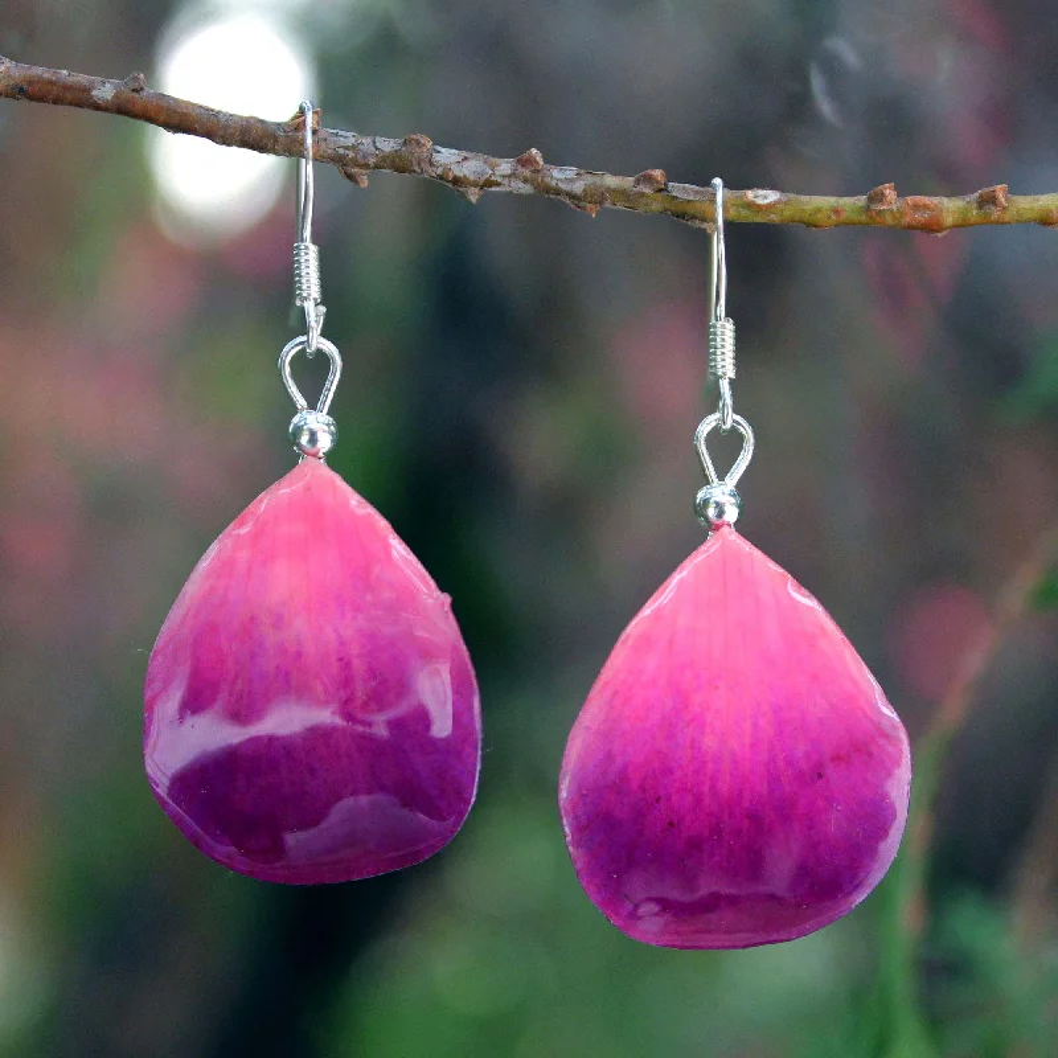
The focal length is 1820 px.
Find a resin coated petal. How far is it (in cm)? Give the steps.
Position in the image: (734, 765)
Opposite edges: (714, 947), (750, 546)
Span in the image = √((750 - 714)² + (947 - 546)²) = 403 px
Actual span ≈ 2.9 cm
Distance from the camera = focal length · actual span / span in the image = 1820 · 2.9 / 403 = 13.1 cm
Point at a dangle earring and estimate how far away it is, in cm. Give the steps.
Position in the image: (314, 669)
Opposite edges: (303, 103), (319, 881)
Span in the image = √((319 - 303)² + (881 - 103)²) = 778 px
Actual span ≈ 5.7 cm
Distance from the camera = focal length · actual span / span in the image = 1820 · 5.7 / 778 = 13.3 cm
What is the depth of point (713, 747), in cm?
13.0
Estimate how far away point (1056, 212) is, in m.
0.13
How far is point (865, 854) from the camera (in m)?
0.13
